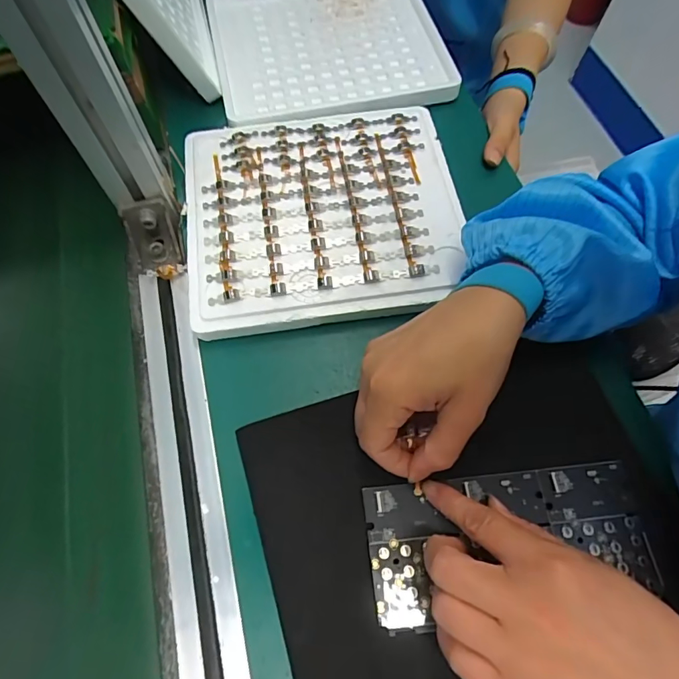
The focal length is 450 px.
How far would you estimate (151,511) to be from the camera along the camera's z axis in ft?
0.961

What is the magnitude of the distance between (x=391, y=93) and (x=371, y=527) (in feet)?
1.253

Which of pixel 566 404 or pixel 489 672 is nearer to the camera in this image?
pixel 489 672

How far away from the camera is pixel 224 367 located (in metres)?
0.331

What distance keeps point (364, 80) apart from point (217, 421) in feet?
1.165

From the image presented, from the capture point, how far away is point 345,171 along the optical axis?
0.379 metres

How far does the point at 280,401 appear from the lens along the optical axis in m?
0.317

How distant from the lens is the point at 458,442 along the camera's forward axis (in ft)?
0.823

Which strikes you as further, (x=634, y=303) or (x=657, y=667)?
(x=634, y=303)

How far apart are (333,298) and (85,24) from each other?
0.215m

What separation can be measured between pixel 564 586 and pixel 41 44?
1.236ft

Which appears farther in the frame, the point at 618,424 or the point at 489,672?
the point at 618,424

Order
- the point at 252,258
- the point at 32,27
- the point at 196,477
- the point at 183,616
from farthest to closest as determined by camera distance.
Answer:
the point at 252,258 → the point at 196,477 → the point at 183,616 → the point at 32,27

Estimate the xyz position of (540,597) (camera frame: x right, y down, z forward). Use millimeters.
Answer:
(91, 117, 204)

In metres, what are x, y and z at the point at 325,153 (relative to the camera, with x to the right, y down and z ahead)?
(-0.012, -0.160, 0.387)

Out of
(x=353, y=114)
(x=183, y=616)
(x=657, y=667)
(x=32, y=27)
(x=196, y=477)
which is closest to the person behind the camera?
(x=657, y=667)

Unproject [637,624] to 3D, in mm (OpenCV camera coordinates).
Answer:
(132, 127, 200)

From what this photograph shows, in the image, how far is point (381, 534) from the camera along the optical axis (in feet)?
0.889

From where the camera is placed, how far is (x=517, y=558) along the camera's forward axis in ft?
0.724

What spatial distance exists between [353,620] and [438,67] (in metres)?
0.470

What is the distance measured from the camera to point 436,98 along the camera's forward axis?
0.436m

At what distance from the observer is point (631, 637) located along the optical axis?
198mm

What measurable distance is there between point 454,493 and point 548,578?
2.67 inches
